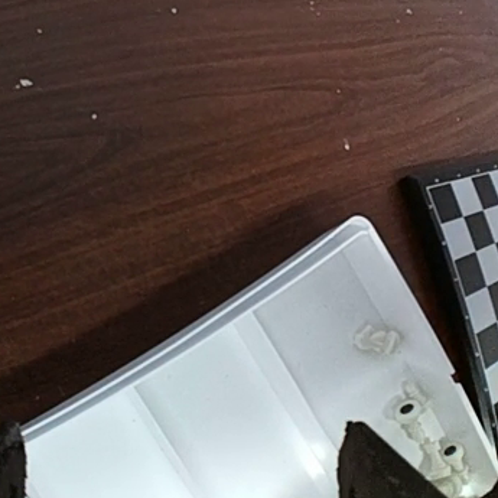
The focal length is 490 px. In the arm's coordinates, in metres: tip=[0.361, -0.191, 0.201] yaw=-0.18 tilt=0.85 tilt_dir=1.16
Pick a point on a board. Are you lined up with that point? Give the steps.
Board: pixel (491, 217)
Spot straight below the gripper: (100, 412)
Gap right in the image ~ 0.332 m
Gap up in the image ~ 0.146 m
Image right, in the arm's axes = (cos(yaw), sin(yaw)) = (cos(-0.18), sin(-0.18)) = (0.984, -0.179)
Image up, in the arm's axes = (-sin(yaw), cos(yaw)) = (0.179, 0.984)
Move = gap right * image right + gap up * image up = 0.332 * (0.984, -0.179) + 0.146 * (0.179, 0.984) = (0.353, 0.084) m
Target = tip + move = (0.361, -0.191) + (0.353, 0.084) = (0.714, -0.107) m
Length of the move = sqrt(0.353**2 + 0.084**2) = 0.363 m
Lined up (within 0.02 m)? 0.363 >= 0.02, so no
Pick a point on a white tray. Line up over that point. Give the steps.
White tray: pixel (215, 433)
Spot straight below the gripper: (100, 412)
Gap right in the image ~ 0.070 m
Gap up in the image ~ -0.013 m
Image right, in the arm's axes = (cos(yaw), sin(yaw)) = (cos(-0.18), sin(-0.18)) = (0.984, -0.179)
Image up, in the arm's axes = (-sin(yaw), cos(yaw)) = (0.179, 0.984)
Move = gap right * image right + gap up * image up = 0.070 * (0.984, -0.179) + (-0.013) * (0.179, 0.984) = (0.067, -0.025) m
Target = tip + move = (0.361, -0.191) + (0.067, -0.025) = (0.428, -0.216) m
Length of the move = sqrt(0.067**2 + (-0.025)**2) = 0.072 m
Lined up already (within 0.02 m)? 0.072 >= 0.02, so no
